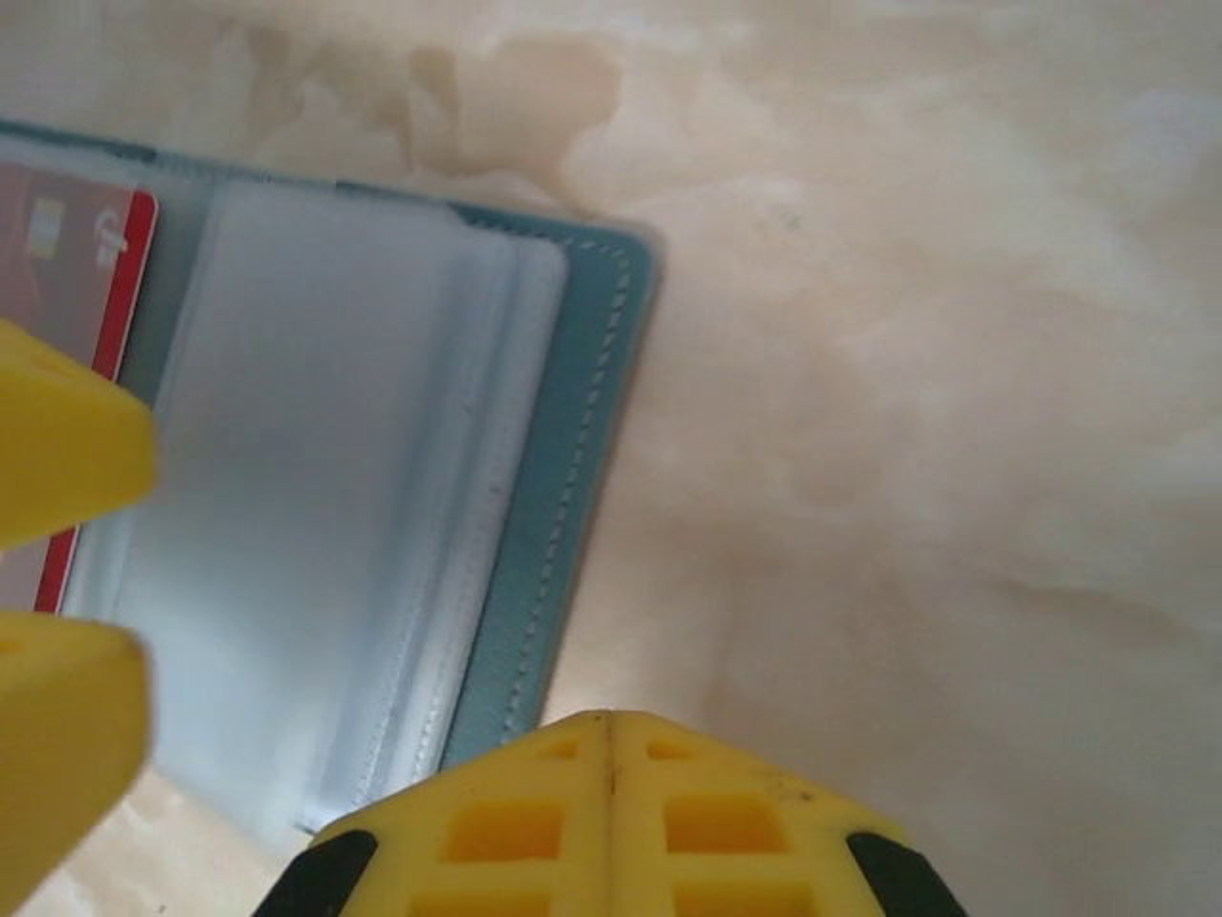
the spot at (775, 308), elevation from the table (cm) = 0
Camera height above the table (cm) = 11
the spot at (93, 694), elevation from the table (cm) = 6
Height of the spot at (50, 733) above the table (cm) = 7
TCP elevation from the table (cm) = 2
